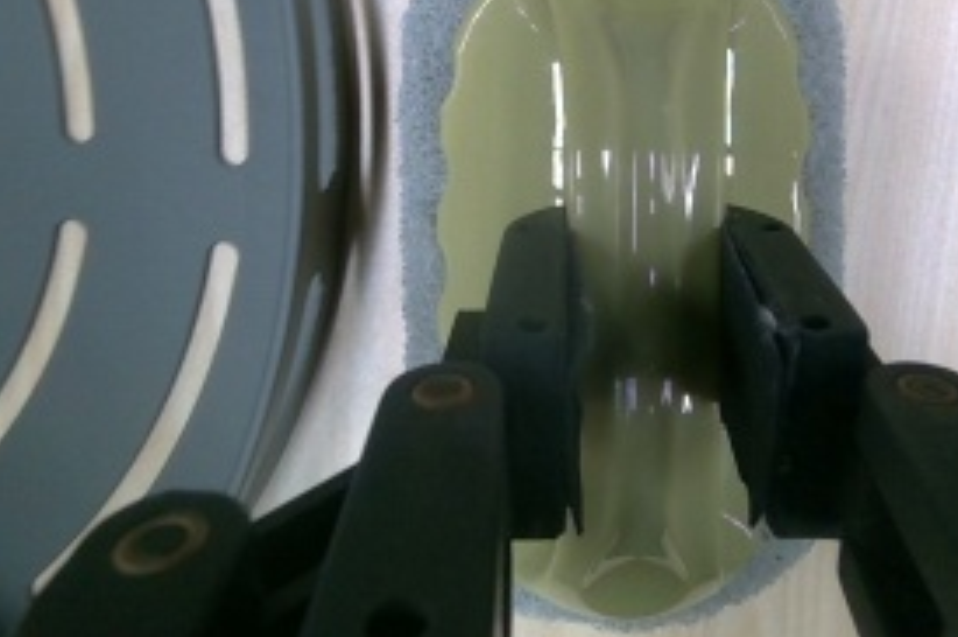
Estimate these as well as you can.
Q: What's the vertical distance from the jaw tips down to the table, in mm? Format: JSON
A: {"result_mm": 94}
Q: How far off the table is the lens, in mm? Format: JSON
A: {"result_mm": 204}
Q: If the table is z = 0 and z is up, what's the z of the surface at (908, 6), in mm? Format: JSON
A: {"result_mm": 0}
